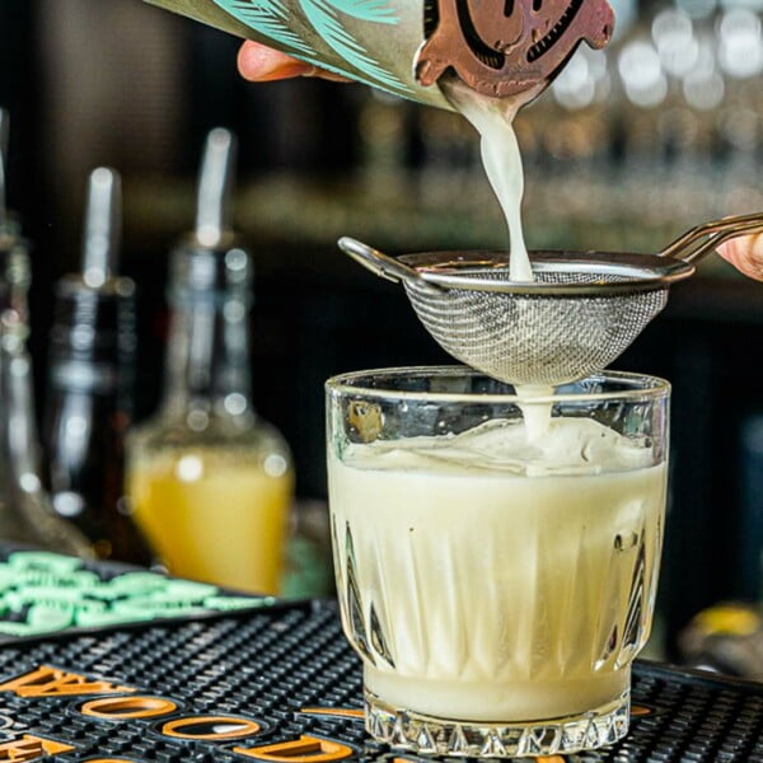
the glass base length estimate (millimetres):
70
length (the glass rim seen at (494,398)) (millimetres):
94
width across the creamy cocktail in glass (millimetres):
87
the glass base depth from viewpoint (millimetres):
673
